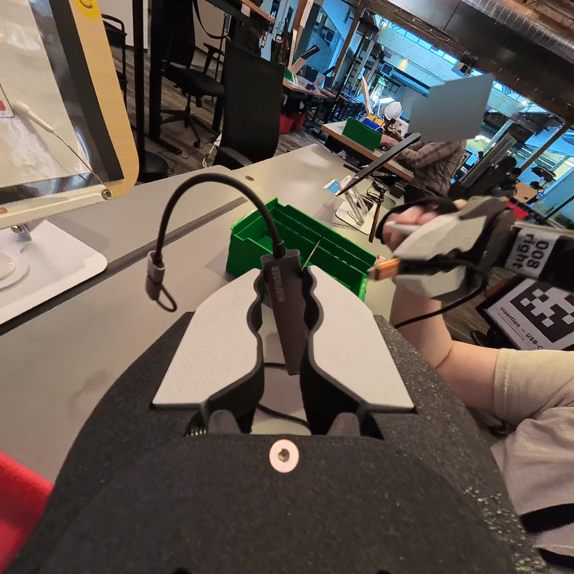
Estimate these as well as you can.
which of the point at (x=275, y=212) and the point at (x=509, y=161) does the camera see from farther away
Answer: The point at (x=509, y=161) is the more distant one.
Where along the depth axis is the point at (x=193, y=90), counting from the camera?
Answer: Estimated at 2.26 m.
please estimate depth for the point at (x=131, y=25)
Answer: The camera is 4.01 m from the point at (x=131, y=25).
between the point at (x=139, y=146) and the point at (x=494, y=401) which is further from camera
Answer: I'd go with the point at (x=139, y=146).
Let me know the depth of the point at (x=452, y=379).
Answer: I'd say 0.41 m.
